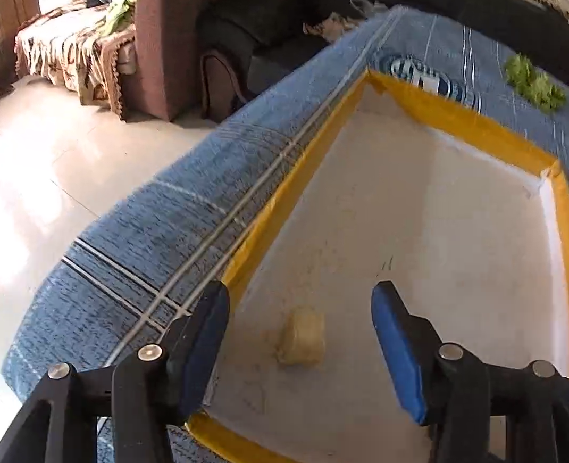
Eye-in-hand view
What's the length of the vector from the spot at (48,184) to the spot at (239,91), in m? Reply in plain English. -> Straight-line distance, the spot at (48,184) to the spot at (239,91): 0.947 m.
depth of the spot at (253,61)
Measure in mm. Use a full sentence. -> Seen from the camera, the spot at (253,61) lies at a depth of 1087 mm.
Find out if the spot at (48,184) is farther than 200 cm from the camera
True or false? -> false
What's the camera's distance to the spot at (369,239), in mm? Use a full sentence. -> The camera is separated from the spot at (369,239) by 211 mm.
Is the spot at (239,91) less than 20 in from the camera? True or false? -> false
